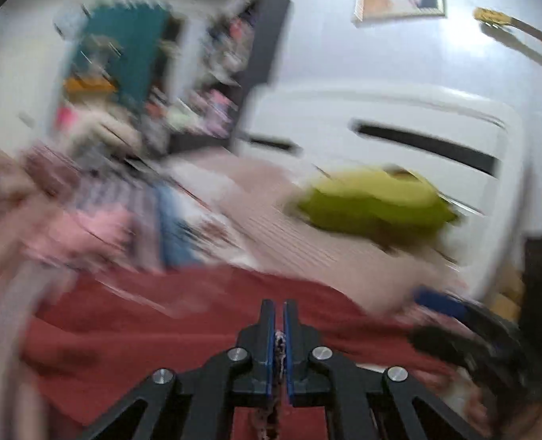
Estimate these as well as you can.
Given the spot at 449,334 and the spot at 337,270, return the one closer to the camera. -> The spot at 449,334.
Which is closer to the camera if you compare the spot at 127,253 and the spot at 99,263? -> The spot at 99,263.
Camera-to-spot at 482,170 range in centimeters? -> ~48.3 cm.
More than 20 cm between the camera and the spot at 303,254? Answer yes or no. -> Yes.
